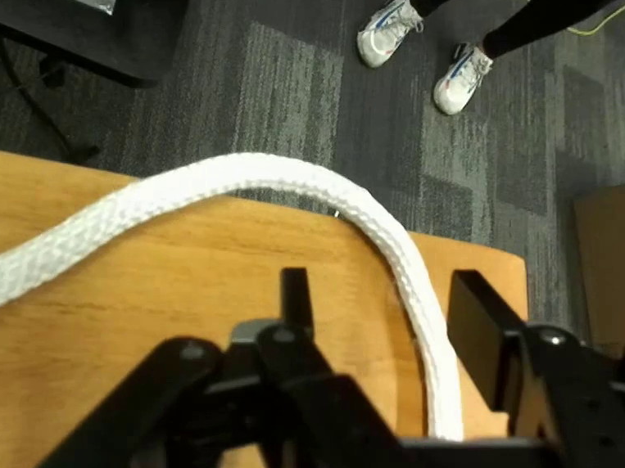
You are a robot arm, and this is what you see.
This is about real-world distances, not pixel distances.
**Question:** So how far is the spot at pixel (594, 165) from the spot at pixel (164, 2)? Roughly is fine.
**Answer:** 167 cm.

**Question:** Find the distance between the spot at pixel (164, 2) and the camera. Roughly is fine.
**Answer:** 38 cm.

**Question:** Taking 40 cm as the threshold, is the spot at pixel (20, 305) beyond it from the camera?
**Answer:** Nope.

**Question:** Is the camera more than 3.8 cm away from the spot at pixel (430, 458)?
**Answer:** Yep.

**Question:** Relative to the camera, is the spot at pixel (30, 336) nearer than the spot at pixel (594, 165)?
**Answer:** Yep.

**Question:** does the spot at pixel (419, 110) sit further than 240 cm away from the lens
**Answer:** Nope.

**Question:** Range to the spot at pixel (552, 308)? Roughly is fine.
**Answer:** 157 cm.

